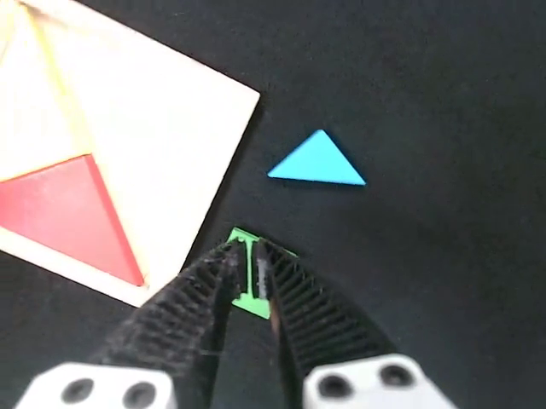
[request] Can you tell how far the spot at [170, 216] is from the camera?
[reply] 19.1cm
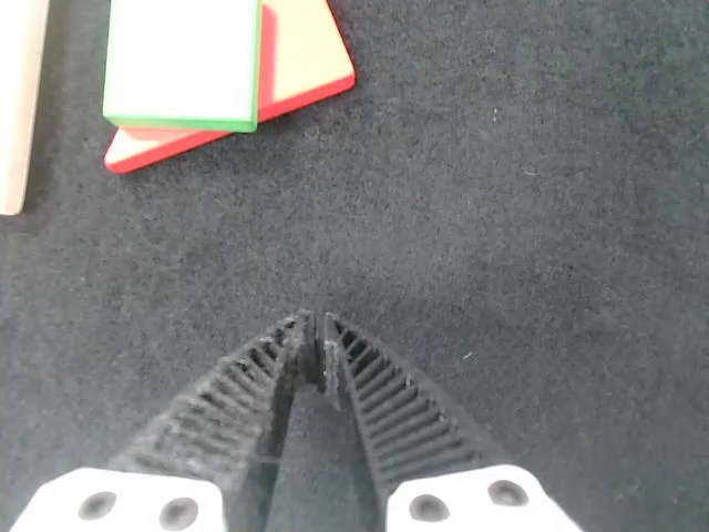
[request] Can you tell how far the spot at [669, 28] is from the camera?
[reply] 14.3cm
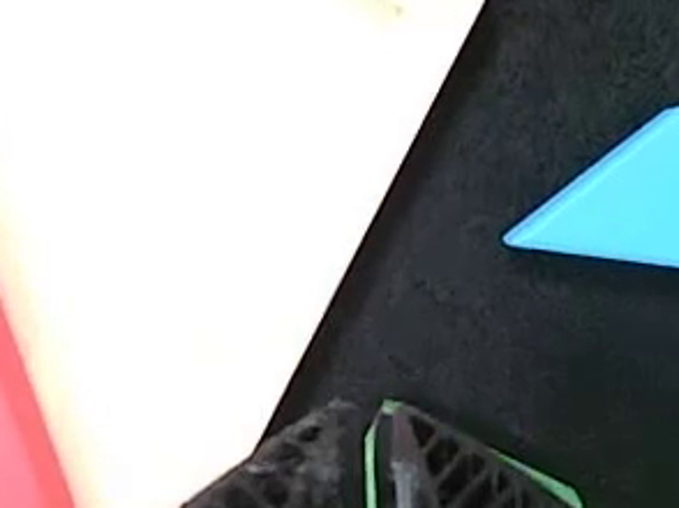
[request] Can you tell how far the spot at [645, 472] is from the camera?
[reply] 16.8cm
